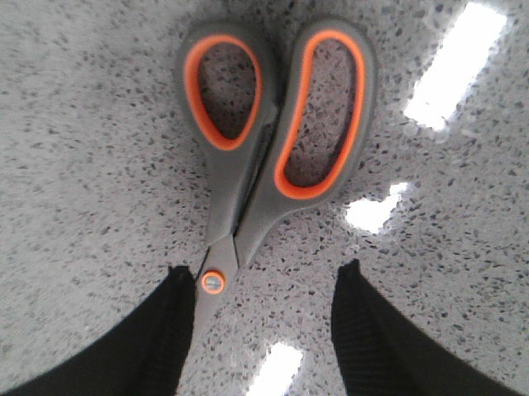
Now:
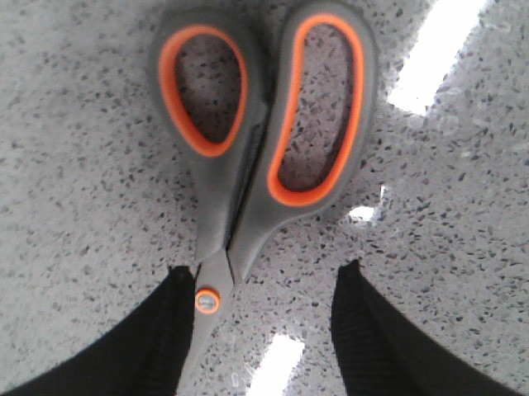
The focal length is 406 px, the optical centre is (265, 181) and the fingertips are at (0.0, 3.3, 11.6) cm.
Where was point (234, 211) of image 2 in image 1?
[243, 201]
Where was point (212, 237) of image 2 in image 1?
[221, 223]
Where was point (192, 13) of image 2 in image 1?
[216, 23]
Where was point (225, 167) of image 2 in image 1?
[237, 160]
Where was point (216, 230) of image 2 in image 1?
[226, 217]
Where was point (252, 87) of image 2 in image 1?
[265, 90]
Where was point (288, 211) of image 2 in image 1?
[292, 204]
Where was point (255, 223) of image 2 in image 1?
[261, 213]
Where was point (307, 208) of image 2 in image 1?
[308, 201]
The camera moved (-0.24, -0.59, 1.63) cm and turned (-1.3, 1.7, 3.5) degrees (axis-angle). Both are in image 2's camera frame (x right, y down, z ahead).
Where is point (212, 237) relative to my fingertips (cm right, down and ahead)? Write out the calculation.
Match in image 1: (221, 223)
Lens distortion: small
Corrected for the turn = (221, 223) rotated by (1.3, -1.7, -3.5) degrees = (211, 217)
Parallax in y = 217 - 237 = -20 px
Pixels from centre = 217 - 181 = 36 px
Depth = (focal length × move down - pixels from centre × move ahead) / parallax = (406 × (-0.59) - 36 × 1.63) / (-20) = (-239.54 - 58.68) / (-20) = -298.22 / (-20) = 14.9 cm
Right of the camera = (x - centre x) × depth / focal length = (212 - 265) × 14.9 / 406 = -1.9 cm
Down from the camera = (y - centre y) × depth / focal length = (237 - 181) × 14.9 / 406 = 2.1 cm
Offset = (right, down, depth) - fingertips = (-1.9, 2.1, 14.9) - (0.0, 3.3, 11.6) = (-1.9, -1.2, 3.3) cm
Would closing now pinch that exact spot? no
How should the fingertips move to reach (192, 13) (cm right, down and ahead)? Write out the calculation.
Match in image 1: (216, 23)
Lens distortion: small
Corrected for the turn = (216, 23) rotated by (1.3, -1.7, -3.5) degrees = (193, 15)
Parallax in y = 15 - 13 = 2 px, too small to triangulate
Estimated depth ≈ 13.3 cm
Right of the camera = (x - centre x) × depth / focal length = (192 - 265) × 13.3 / 406 = -2.4 cm
Down from the camera = (y - centre y) × depth / focal length = (13 - 181) × 13.3 / 406 = -5.5 cm
Offset = (right, down, depth) - fingertips = (-2.4, -5.5, 13.3) - (0.0, 3.3, 11.6) = (-2.4, -8.8, 1.7) cm
Would closing now pinch that exact spot? no
